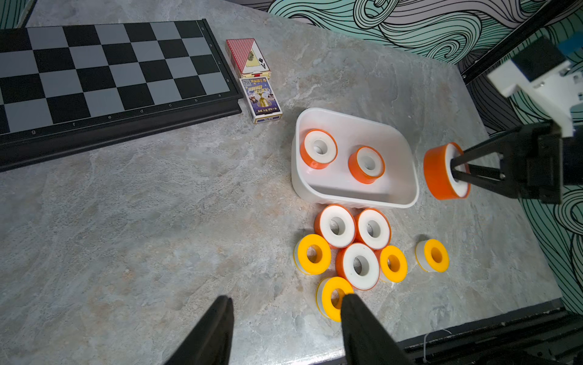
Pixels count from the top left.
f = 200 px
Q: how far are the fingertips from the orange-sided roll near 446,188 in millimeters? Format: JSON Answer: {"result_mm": 266}
